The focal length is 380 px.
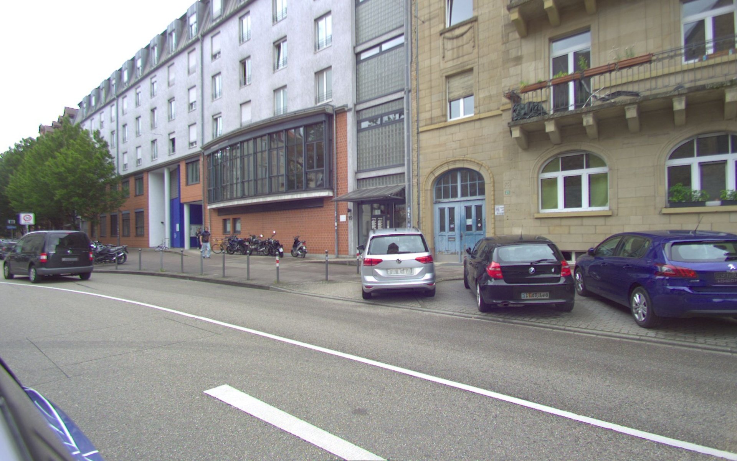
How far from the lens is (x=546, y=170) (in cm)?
1292

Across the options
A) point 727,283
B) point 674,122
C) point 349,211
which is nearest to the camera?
point 727,283

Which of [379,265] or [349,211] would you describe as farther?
[349,211]

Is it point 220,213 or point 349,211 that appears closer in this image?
point 349,211

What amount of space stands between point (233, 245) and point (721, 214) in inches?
882

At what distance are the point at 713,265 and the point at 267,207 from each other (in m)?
20.7

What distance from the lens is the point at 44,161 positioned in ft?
117

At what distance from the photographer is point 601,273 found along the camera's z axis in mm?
7470

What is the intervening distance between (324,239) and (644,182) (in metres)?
13.5

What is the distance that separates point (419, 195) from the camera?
1593 cm

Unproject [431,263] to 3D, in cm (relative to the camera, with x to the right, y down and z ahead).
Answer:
(154, 75, 862)

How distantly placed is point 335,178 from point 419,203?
506 cm

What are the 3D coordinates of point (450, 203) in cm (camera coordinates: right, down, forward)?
(351, -102, 1530)

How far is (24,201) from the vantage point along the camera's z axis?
141 feet

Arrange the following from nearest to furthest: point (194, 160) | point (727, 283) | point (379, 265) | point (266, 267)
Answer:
point (727, 283) < point (379, 265) < point (266, 267) < point (194, 160)

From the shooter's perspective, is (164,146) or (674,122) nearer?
(674,122)

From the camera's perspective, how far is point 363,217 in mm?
19075

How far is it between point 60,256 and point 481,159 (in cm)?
1516

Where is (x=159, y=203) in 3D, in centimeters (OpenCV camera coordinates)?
(-1901, -231, 3575)

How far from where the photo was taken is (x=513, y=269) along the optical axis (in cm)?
682

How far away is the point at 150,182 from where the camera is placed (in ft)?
116

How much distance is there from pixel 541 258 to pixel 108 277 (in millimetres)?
16892

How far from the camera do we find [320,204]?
1994 centimetres
